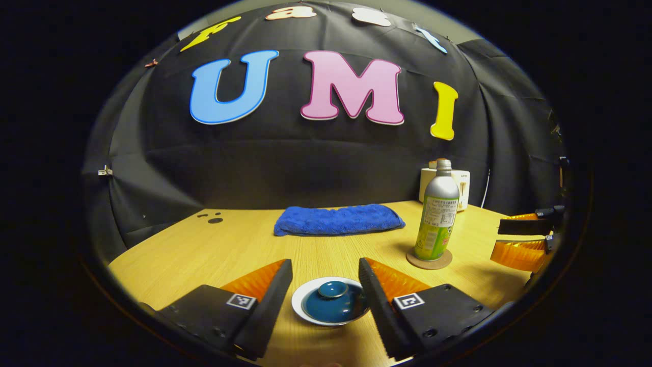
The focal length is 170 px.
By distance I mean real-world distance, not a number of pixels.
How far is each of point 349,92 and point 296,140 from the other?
25.6 centimetres

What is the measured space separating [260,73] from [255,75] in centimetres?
1.8

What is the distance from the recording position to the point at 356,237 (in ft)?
1.251

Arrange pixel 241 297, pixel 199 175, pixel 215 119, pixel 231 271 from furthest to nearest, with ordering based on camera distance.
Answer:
pixel 199 175 > pixel 215 119 > pixel 231 271 > pixel 241 297

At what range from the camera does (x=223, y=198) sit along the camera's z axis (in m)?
0.527

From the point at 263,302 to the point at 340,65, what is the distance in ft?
2.136

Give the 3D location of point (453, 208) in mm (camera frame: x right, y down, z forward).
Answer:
(199, 39, 207)

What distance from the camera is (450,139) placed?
577 mm

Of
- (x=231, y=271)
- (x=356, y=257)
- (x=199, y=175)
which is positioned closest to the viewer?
(x=231, y=271)

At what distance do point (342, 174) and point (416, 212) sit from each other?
31.8 cm

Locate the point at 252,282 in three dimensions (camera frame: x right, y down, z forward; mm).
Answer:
(-56, 78, 91)

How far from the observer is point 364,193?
62.4 centimetres

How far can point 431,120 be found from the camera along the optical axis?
21.52 inches

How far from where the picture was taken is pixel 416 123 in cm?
54.6

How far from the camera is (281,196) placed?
56.9cm

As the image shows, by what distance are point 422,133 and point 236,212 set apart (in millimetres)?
821

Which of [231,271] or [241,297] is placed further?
[231,271]

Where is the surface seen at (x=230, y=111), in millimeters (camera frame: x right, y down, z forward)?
(-311, -270, 398)

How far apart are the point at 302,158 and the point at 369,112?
11.40 inches

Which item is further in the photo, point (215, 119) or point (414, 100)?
point (414, 100)

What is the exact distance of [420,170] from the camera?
633 mm

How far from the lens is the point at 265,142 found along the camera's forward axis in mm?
483

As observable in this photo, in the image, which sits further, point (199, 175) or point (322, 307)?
point (199, 175)
